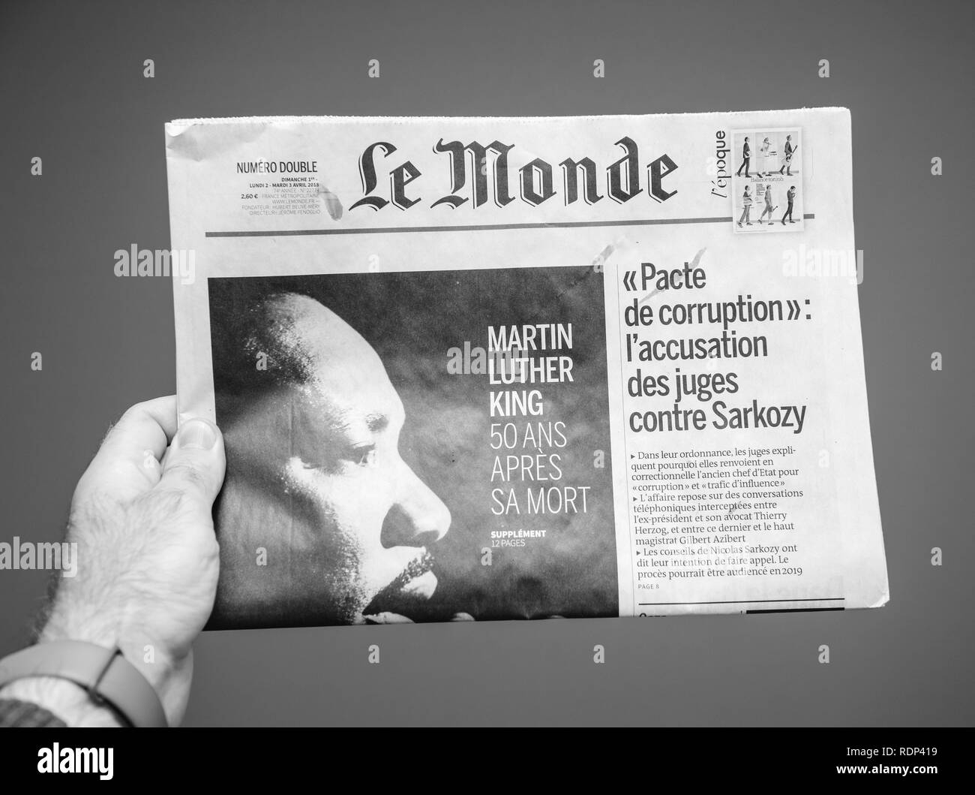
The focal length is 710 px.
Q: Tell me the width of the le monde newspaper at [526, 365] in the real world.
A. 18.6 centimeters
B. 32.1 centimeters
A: B. 32.1 centimeters
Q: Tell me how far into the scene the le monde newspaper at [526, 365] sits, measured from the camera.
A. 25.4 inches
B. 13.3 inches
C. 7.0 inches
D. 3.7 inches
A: B. 13.3 inches
